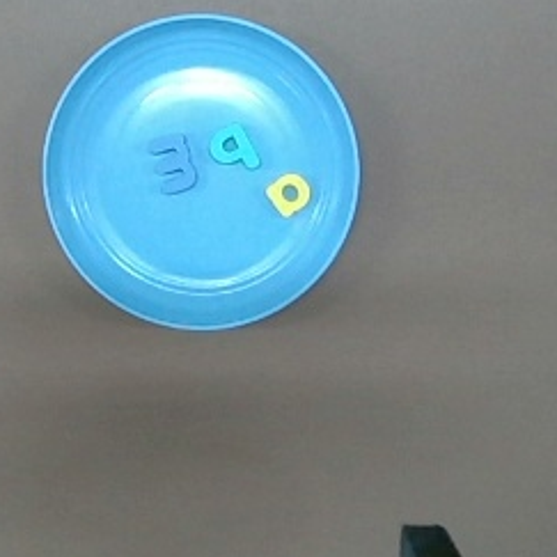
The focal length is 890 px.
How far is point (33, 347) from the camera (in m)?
0.60
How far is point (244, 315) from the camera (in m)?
0.57
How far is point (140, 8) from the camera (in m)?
0.56
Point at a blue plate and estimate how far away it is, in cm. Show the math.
Location: (202, 145)
Edges: (89, 61), (312, 283)
Span in pixels = sqrt((312 - 89)^2 + (283 - 61)^2) = 315 px
Real span ≈ 19.6 cm
Depth = focal length * real span / span in pixels = 890 * 19.6 / 315 = 55.4 cm
